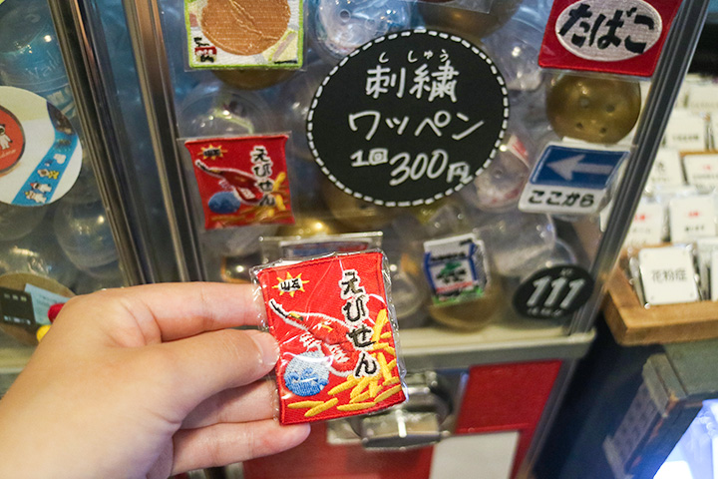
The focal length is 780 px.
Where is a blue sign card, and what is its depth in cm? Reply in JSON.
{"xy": [571, 180], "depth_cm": 51.3}
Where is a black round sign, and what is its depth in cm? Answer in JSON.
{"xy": [409, 118], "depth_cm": 48.0}
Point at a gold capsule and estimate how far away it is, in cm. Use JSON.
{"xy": [593, 108], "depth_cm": 47.9}
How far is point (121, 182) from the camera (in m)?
0.489
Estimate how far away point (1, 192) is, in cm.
49.3
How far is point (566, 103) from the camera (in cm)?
48.1
